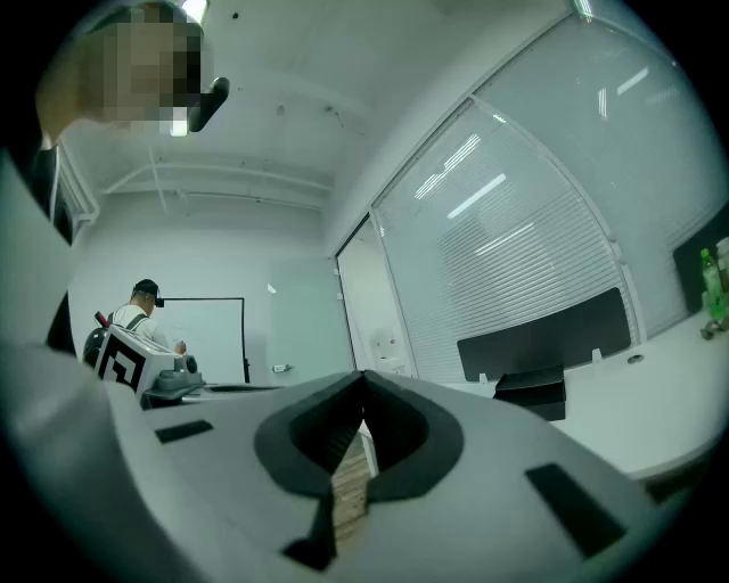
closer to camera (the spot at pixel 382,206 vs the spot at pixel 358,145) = spot at pixel 382,206
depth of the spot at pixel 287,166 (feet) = 6.8
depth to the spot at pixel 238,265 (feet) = 6.1
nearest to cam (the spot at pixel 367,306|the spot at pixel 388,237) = spot at pixel 388,237
